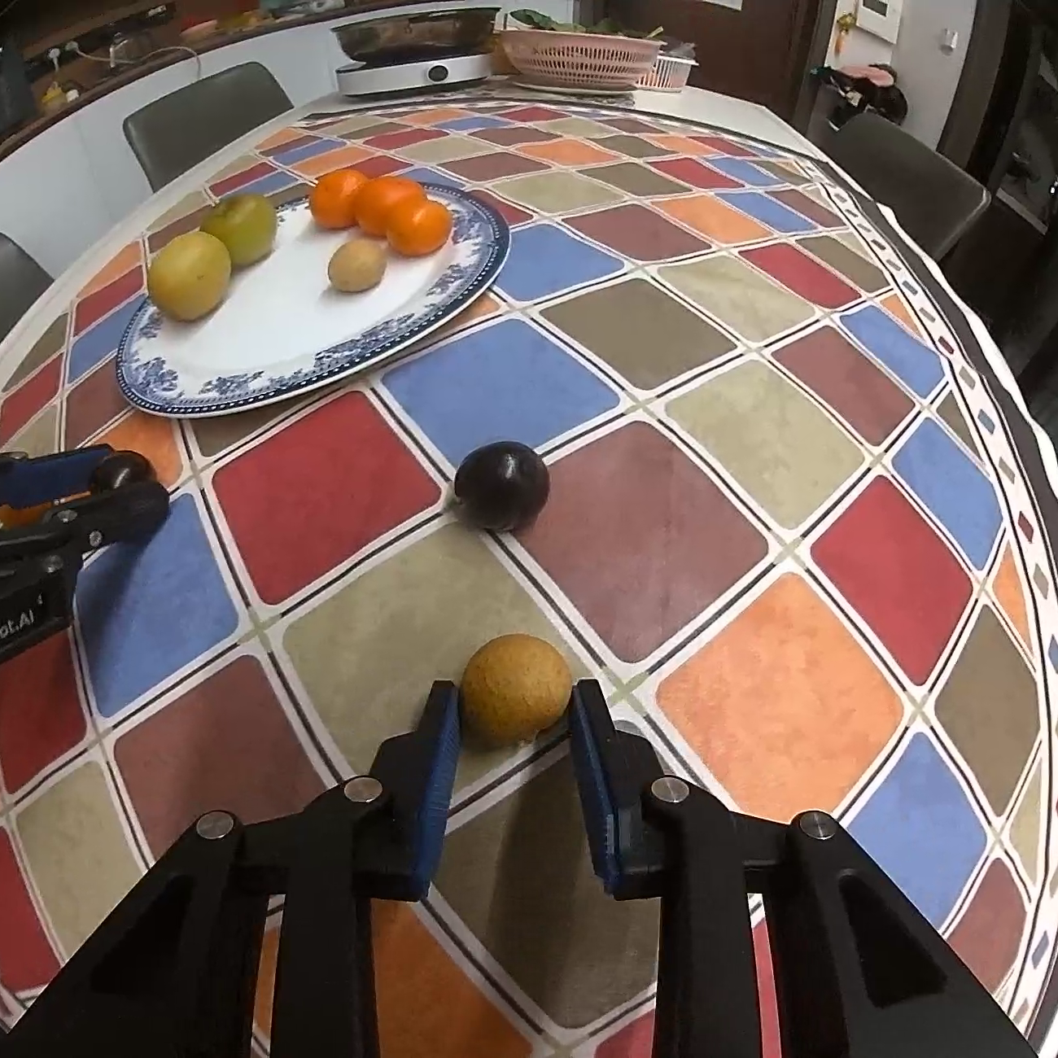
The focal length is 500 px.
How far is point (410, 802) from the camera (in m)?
0.077
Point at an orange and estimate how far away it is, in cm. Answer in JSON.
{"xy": [333, 200], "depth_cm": 22.3}
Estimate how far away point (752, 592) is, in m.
0.144
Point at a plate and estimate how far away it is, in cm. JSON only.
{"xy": [283, 336], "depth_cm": 19.5}
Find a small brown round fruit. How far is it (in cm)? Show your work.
Position in the image: (518, 677)
Endpoints: (464, 720), (562, 655)
Span in the image = √((562 − 464)² + (720 − 655)²) = 118 px
Real span ≈ 2.8 cm
Distance = focal length × real span / span in the image = 500 × 2.8 / 118 = 11.9 cm
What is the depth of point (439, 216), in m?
0.207
